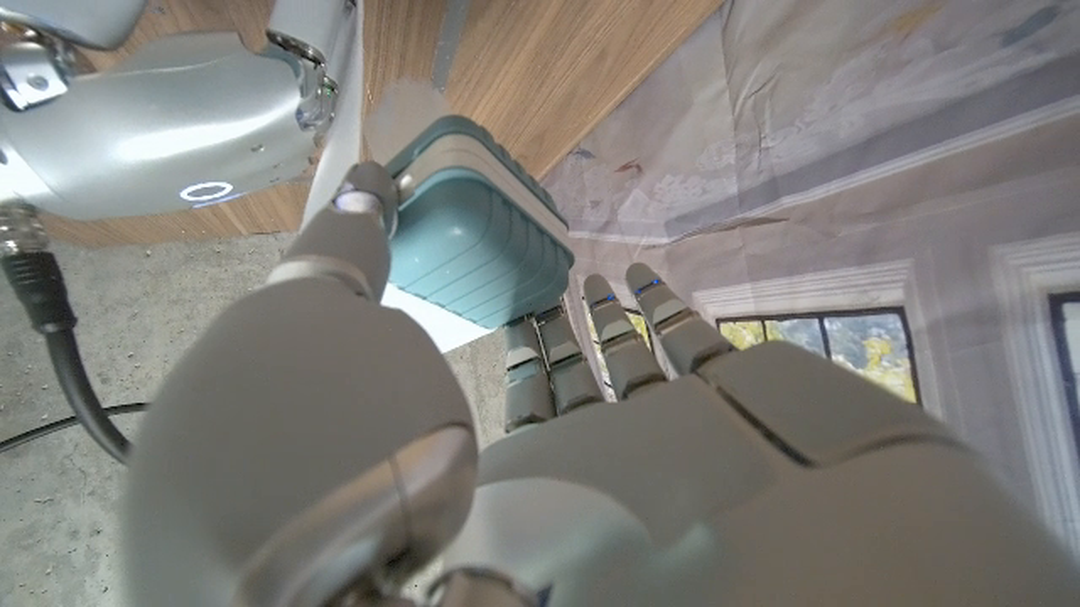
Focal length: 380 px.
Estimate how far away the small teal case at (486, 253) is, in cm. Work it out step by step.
Actual size ≈ 7.4 cm
Edge pixels: (391, 159), (542, 309)
Apparent size = √((542 - 391)² + (309 - 159)²) = 213 px
Depth = focal length × actual size / apparent size = 380 × 7.4 / 213 = 13.2 cm
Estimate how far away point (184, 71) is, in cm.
14.0
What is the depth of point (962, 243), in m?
0.25
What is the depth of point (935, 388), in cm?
27.1
